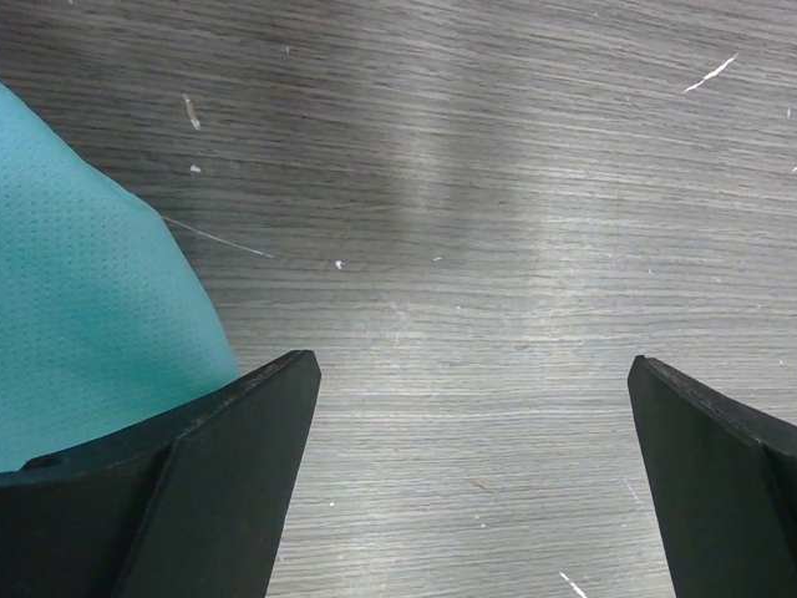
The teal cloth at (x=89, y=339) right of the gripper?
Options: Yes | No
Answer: No
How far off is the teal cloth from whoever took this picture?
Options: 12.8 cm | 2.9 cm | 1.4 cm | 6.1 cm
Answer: 12.8 cm
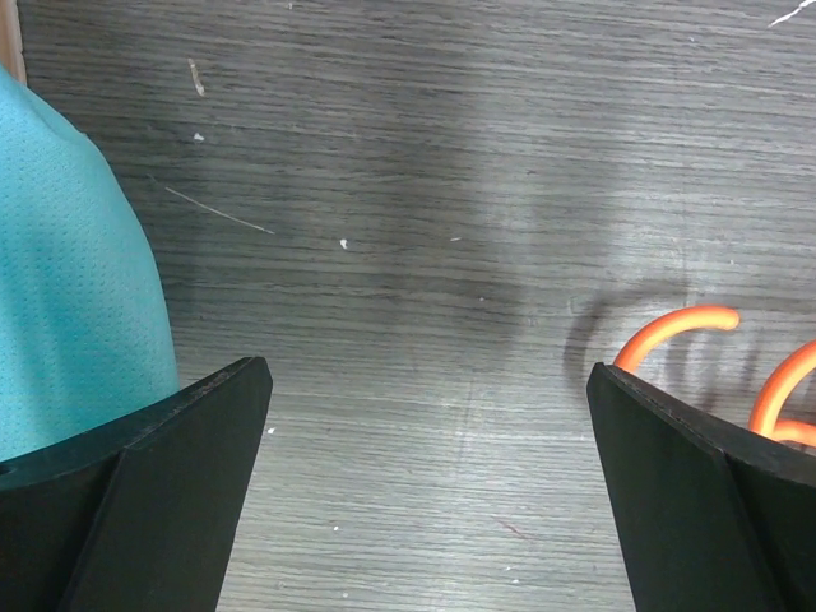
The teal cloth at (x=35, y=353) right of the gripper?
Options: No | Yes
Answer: No
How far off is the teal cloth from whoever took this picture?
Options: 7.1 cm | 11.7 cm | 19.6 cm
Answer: 11.7 cm
